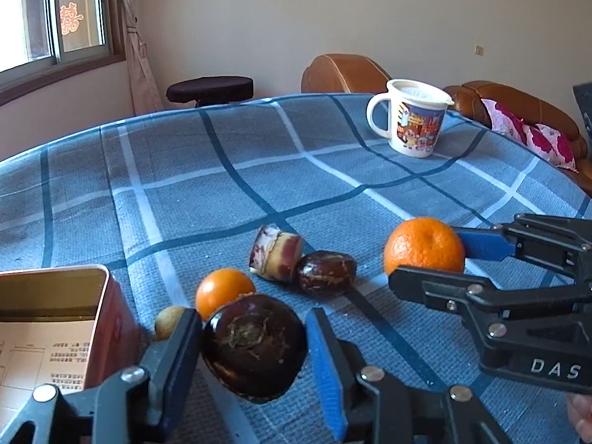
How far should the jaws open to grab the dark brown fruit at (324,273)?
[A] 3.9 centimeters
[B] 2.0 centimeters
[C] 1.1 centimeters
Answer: A
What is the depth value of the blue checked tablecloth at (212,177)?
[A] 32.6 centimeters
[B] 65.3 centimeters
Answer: A
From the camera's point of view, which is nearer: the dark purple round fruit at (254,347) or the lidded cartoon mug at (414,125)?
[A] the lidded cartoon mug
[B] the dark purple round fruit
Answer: B
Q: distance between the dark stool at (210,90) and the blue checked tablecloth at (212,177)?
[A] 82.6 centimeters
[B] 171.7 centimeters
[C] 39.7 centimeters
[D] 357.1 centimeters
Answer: B
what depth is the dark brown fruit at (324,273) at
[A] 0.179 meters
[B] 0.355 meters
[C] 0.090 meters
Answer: A
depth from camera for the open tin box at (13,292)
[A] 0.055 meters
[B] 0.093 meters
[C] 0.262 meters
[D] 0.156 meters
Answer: D
